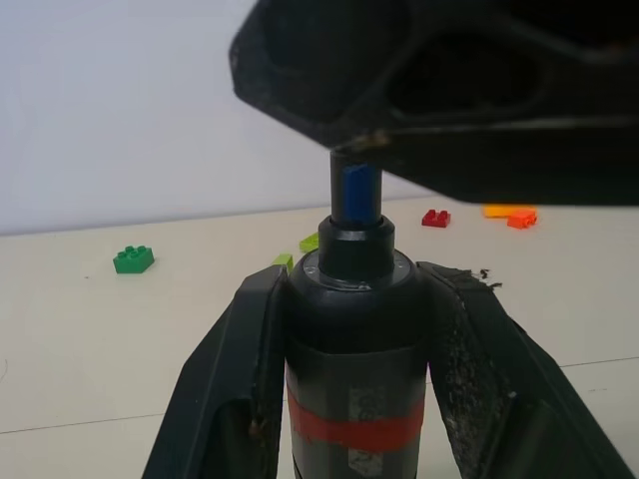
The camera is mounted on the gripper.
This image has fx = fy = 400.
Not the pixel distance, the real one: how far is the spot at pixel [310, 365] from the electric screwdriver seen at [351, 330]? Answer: 0.014 meters
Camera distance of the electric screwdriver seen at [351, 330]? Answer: 0.078 meters
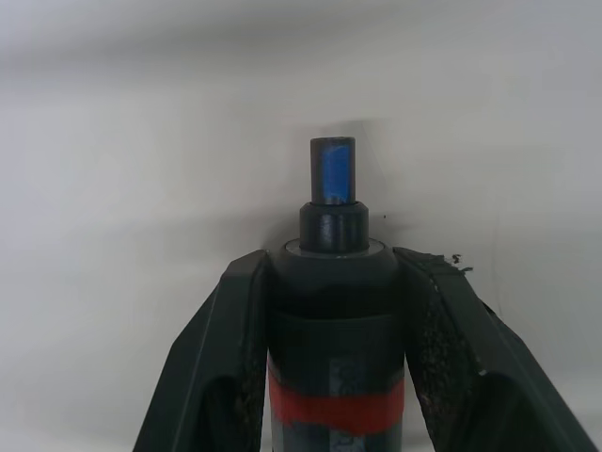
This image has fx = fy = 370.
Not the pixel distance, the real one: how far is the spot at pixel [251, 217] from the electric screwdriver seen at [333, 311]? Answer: 0.051 meters
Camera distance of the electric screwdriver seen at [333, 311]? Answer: 0.079 meters
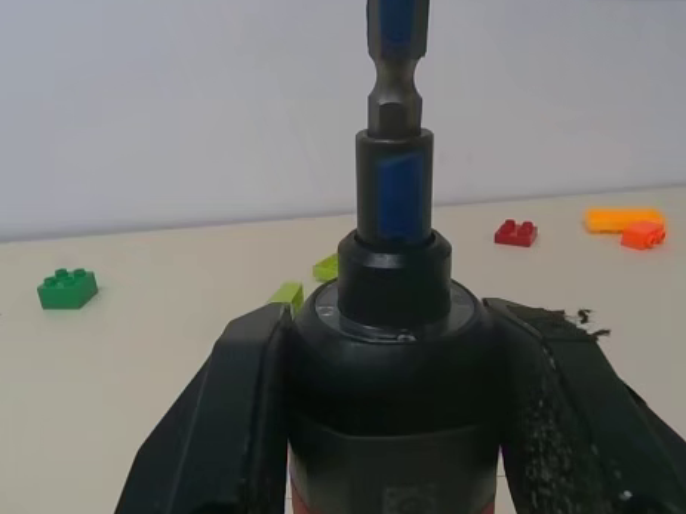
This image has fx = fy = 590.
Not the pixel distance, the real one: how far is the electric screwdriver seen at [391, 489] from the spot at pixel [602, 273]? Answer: 0.467 meters
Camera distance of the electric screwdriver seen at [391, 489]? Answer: 0.080 meters
